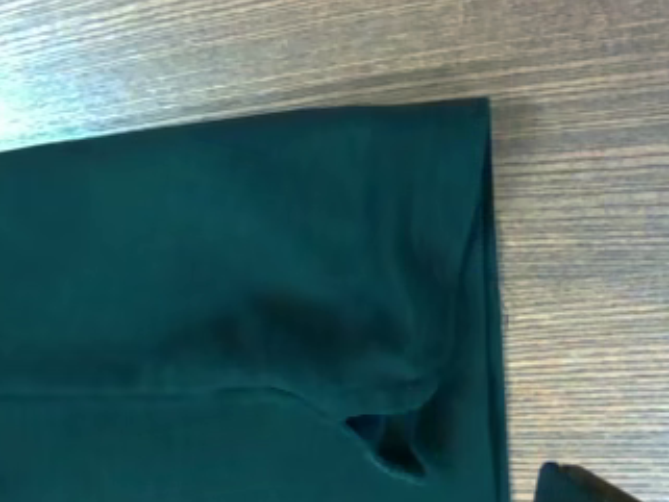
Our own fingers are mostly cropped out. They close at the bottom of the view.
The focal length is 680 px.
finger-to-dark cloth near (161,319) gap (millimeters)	166
